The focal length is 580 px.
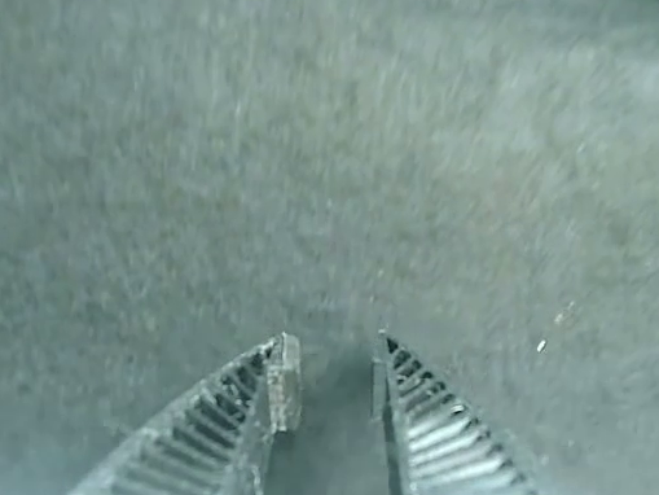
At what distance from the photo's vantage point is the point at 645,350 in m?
0.13

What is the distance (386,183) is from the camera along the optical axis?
13.9 cm

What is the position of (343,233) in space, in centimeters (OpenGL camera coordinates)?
(0.3, 0.3, -13.6)

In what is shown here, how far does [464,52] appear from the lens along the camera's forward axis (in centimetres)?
13.7

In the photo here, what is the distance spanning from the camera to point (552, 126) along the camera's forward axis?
13.7 centimetres

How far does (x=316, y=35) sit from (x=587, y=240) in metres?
0.08

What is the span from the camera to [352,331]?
0.13 m

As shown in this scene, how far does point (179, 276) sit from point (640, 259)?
106mm

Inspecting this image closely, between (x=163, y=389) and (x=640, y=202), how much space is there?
11.7 cm

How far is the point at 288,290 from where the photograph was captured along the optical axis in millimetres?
133

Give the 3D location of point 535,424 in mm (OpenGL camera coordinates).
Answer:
(47, -40, -132)

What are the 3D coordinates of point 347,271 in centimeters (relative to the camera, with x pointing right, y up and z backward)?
(0.4, -0.6, -13.5)

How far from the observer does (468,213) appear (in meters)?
0.14

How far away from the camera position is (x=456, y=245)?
13.8 cm

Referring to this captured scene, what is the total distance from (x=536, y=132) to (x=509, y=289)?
0.122 feet

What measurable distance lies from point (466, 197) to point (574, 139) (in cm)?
2.9

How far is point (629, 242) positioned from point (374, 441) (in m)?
0.07

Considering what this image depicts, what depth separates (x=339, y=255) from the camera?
13.5 cm
